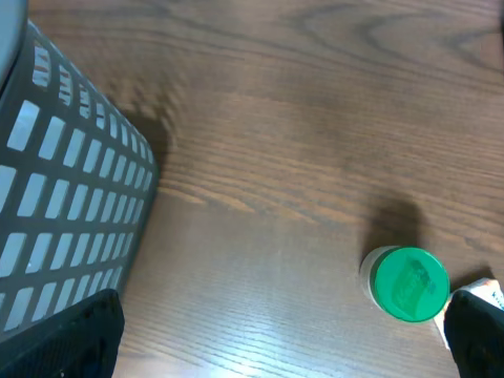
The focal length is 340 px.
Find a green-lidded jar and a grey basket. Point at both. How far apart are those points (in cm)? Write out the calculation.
Green-lidded jar: at (405, 284), depth ≈ 30.1 cm
Grey basket: at (50, 173), depth ≈ 20.7 cm
Difference in the image plane ≈ 26.8 cm
Depth difference = 30.1 − 20.7 = 9.4 cm
Distance = √(difference in the image plane² + depth difference²) = √(26.8² + 9.4²) = 28.4 cm
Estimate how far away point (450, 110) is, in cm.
40.7
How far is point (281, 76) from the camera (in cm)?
42.8
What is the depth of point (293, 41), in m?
0.434
